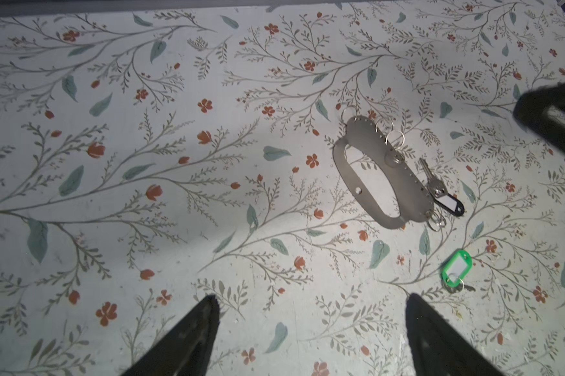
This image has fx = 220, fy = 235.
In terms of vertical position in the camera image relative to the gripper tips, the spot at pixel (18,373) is further down.
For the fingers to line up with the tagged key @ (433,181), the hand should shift 161 mm to the right.
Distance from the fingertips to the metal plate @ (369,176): 200 mm.
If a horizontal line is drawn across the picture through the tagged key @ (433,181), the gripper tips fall below it.
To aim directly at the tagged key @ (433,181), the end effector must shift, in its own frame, down.
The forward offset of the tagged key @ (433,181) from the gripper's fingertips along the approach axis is 188 mm.
